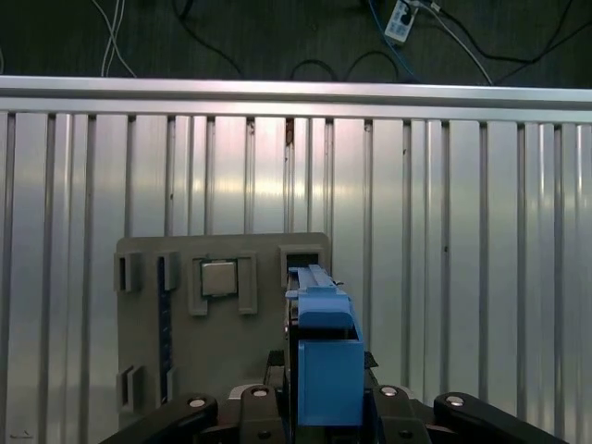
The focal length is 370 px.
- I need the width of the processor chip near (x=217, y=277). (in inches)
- The processor chip near (x=217, y=277): about 1.3 inches.
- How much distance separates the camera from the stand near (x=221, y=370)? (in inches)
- I'd say 14.0 inches.
